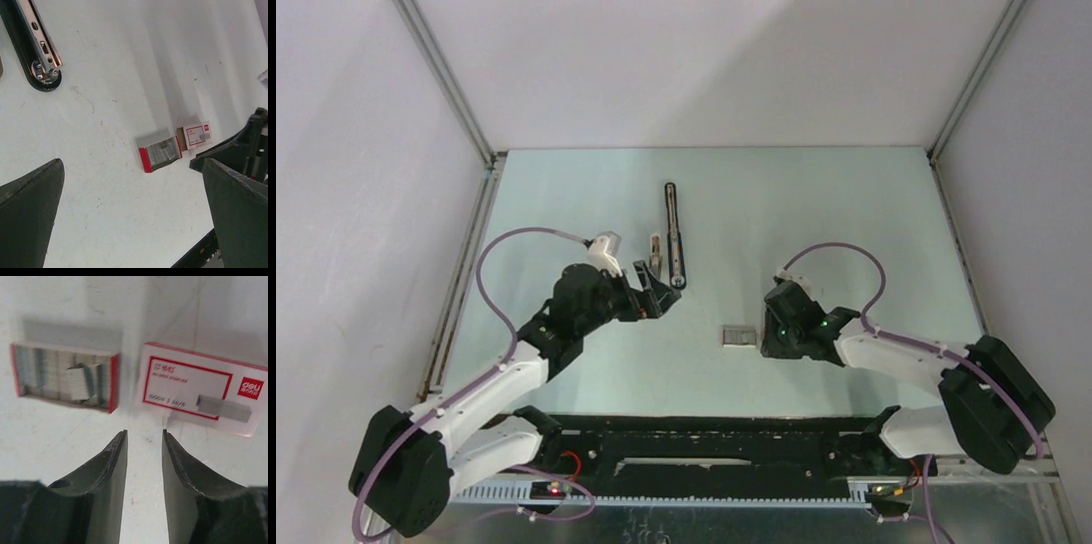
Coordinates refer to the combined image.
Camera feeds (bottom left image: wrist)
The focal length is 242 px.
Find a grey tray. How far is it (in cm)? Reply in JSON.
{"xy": [64, 376], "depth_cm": 15.1}
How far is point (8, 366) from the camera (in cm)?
16.9
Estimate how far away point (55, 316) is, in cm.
14.6
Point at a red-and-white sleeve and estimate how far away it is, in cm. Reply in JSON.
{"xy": [206, 387], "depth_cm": 12.4}
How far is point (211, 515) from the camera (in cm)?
4.8
